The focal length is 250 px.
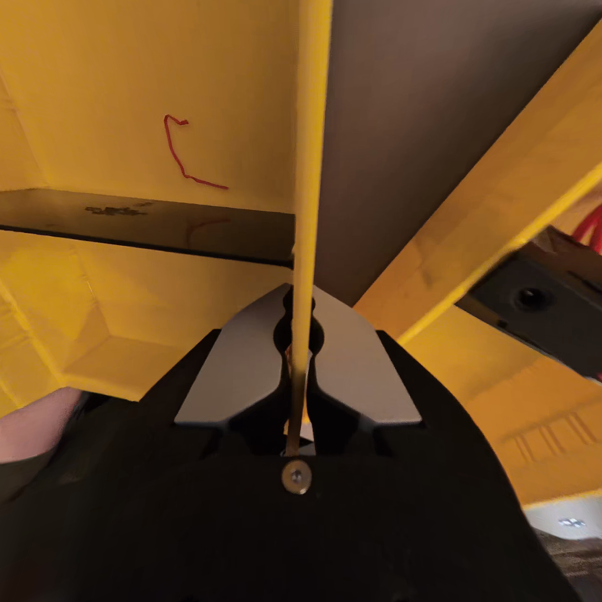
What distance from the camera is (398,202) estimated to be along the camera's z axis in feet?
0.607

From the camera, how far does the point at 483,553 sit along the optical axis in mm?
41

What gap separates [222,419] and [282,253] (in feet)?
0.214

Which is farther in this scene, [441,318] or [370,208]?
[441,318]

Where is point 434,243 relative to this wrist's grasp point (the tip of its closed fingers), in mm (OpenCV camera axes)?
(82, -28, 8)

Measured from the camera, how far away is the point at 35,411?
0.991 feet

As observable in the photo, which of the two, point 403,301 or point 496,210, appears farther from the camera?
point 403,301

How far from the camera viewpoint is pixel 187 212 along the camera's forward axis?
0.149m

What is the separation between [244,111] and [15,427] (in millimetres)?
418

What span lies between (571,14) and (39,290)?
0.347 m

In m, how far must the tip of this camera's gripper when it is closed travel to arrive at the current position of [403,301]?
0.062

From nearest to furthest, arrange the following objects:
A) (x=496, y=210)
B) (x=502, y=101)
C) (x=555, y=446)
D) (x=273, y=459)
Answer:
(x=273, y=459) → (x=496, y=210) → (x=502, y=101) → (x=555, y=446)

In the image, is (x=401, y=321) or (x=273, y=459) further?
(x=401, y=321)

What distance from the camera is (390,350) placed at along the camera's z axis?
0.283ft

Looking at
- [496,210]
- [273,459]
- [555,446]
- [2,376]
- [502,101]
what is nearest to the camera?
[273,459]

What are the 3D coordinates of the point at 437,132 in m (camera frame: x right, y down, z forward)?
(0.085, -0.105, 0.158)

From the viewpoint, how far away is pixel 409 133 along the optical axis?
160 millimetres

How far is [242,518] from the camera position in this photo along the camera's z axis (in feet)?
0.147

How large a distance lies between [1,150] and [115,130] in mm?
68

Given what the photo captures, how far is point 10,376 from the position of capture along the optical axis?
6.74 inches

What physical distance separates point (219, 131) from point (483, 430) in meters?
0.354

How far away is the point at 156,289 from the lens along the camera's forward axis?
0.202 metres

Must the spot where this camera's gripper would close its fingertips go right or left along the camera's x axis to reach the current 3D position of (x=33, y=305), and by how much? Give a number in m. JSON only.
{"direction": "left", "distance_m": 0.185}

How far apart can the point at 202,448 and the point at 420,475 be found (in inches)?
1.88

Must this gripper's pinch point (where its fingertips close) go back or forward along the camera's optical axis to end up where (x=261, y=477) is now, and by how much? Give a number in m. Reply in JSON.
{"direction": "back", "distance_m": 0.095}

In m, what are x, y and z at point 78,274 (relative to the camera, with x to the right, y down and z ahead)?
(-0.175, -0.021, 0.199)

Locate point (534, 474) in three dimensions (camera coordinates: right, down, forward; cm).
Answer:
(20.0, 14.9, 21.6)
